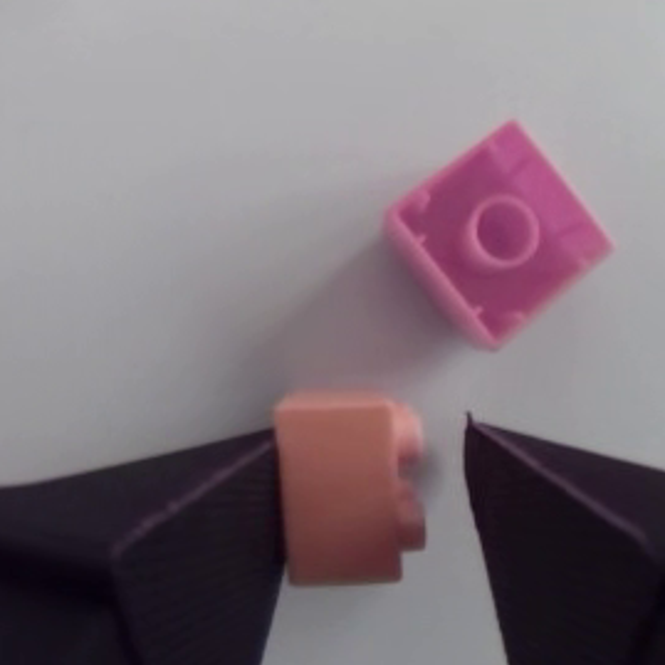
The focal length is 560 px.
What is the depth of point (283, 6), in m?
0.124
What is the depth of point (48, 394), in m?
0.113
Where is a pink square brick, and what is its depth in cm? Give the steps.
Location: (498, 238)
Edge pixels: (442, 168), (547, 300)
Span in the image = √((547 − 442)² + (300 − 168)²) = 169 px
Physical span ≈ 3.1 cm
Depth = focal length × physical span ÷ span in the image = 560 × 3.1 ÷ 169 = 10.3 cm
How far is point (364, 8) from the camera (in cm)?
12.5
